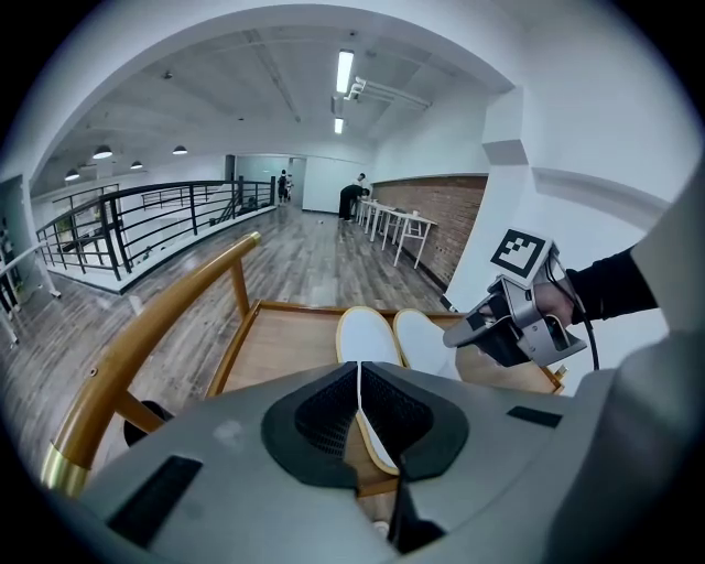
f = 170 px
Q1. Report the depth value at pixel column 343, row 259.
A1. 2.38m

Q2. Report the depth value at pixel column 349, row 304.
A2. 1.48m

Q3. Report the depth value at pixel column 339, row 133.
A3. 4.14m

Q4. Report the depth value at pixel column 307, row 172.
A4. 4.58m

